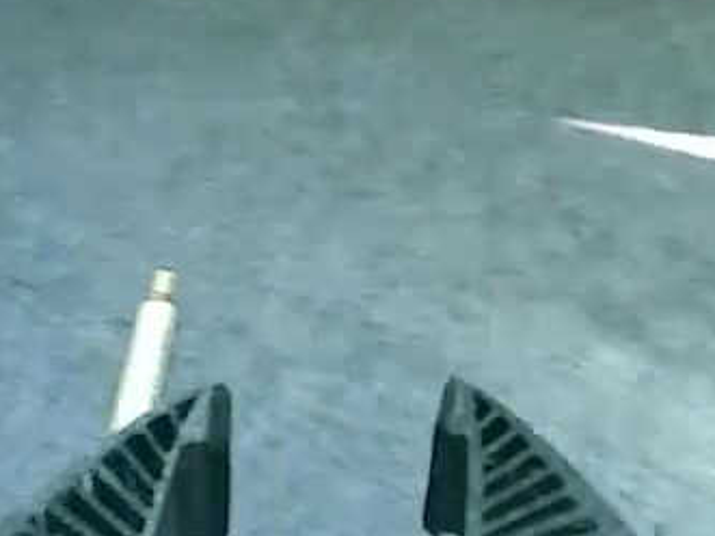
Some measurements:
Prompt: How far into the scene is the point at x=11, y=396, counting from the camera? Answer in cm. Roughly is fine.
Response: Roughly 29 centimetres

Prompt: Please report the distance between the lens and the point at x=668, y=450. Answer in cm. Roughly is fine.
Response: Roughly 24 centimetres

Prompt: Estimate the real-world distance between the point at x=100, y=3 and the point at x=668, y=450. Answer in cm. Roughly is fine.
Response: Roughly 29 centimetres

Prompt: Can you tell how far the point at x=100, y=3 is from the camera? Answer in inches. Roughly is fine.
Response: Roughly 16 inches

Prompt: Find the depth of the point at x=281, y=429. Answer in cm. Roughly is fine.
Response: Roughly 26 centimetres

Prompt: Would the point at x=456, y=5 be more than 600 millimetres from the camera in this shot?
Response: No

